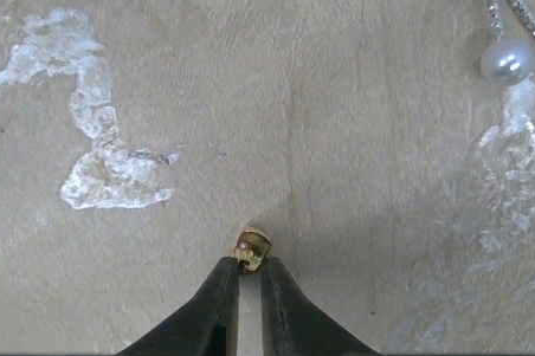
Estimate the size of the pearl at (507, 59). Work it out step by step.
True size ~ 1.1 cm
Edge pixels: (507, 38), (507, 85)
Size in pixels = 85 - 38 = 47 px
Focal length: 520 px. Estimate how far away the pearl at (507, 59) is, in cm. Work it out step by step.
Distance = focal length * true size / size in pixels = 520 * 1.1 / 47 = 12.2 cm
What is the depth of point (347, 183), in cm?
14.3
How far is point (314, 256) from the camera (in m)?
0.151
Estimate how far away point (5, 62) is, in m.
0.141
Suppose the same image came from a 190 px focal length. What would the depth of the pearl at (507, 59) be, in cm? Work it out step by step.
Distance = focal length * true size / size in pixels = 190 * 1.1 / 47 = 4.4 cm
